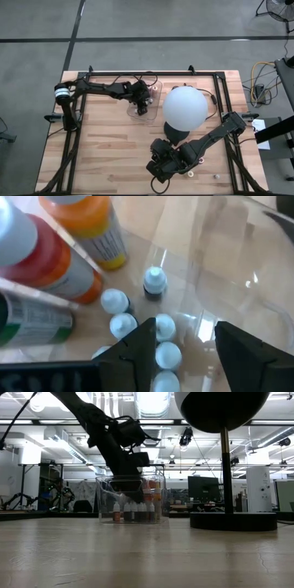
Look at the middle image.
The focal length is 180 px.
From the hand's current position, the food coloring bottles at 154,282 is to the left.
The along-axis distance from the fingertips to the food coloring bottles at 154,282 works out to 2.1cm.
